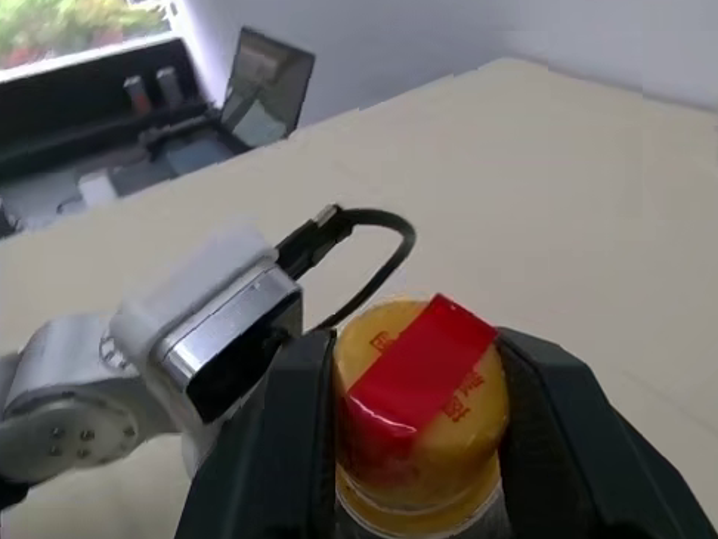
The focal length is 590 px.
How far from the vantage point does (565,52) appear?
82.6 centimetres

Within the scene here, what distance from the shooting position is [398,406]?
0.079 meters

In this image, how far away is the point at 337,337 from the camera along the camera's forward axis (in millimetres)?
94

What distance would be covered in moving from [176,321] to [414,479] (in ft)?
0.397

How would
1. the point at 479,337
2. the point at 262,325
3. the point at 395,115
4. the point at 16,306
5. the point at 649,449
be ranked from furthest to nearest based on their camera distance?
1. the point at 395,115
2. the point at 16,306
3. the point at 262,325
4. the point at 479,337
5. the point at 649,449

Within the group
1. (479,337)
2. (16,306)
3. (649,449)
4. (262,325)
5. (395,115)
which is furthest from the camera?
(395,115)

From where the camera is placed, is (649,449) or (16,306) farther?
(16,306)

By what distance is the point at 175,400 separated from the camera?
0.632ft

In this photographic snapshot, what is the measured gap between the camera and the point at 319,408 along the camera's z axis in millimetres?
71

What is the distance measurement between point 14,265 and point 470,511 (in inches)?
26.87

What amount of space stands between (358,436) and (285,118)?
95.5cm

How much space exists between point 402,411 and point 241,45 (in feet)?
3.845

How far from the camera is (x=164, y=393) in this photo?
19.7 cm

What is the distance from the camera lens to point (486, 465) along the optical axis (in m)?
0.085

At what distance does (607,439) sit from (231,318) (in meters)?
0.131

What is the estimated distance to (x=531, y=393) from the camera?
0.077 metres

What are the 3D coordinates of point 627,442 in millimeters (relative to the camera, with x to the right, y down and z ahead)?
(31, 20, 66)

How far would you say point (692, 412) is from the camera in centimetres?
35.1

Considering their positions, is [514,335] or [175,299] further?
[175,299]

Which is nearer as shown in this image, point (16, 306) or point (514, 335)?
point (514, 335)

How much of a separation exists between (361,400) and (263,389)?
0.045 ft

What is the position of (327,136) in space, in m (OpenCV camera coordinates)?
(-0.044, -0.180, 0.794)

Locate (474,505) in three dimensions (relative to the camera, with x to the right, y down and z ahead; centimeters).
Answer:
(1.8, 3.8, 9.1)
